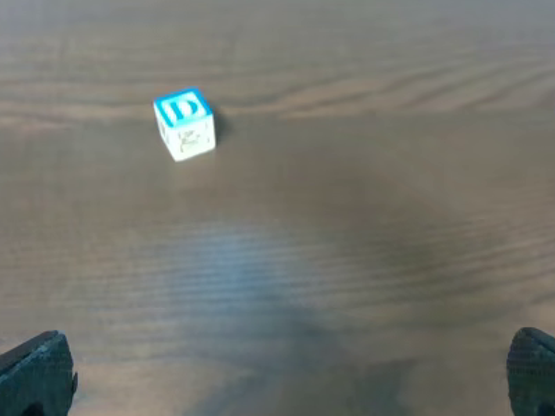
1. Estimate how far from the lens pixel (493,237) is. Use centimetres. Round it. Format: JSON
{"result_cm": 27}
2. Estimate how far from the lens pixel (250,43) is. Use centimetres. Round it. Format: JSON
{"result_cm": 38}
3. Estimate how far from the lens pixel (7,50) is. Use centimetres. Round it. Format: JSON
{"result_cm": 36}
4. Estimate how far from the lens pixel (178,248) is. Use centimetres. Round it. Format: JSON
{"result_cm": 26}
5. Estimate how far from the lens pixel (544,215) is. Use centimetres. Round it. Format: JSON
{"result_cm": 28}
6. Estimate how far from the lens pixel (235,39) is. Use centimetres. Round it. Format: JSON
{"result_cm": 38}
